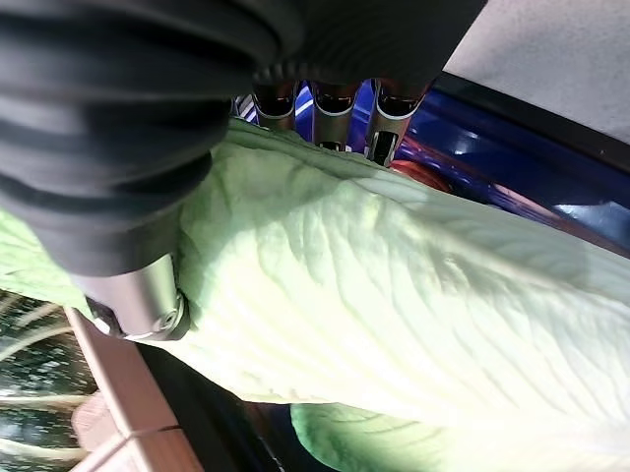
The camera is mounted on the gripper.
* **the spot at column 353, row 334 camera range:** 8.7 cm
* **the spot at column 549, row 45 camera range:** 43.4 cm
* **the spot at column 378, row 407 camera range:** 9.7 cm
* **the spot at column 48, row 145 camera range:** 4.1 cm
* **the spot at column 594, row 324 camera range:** 8.1 cm
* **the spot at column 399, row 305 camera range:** 8.4 cm
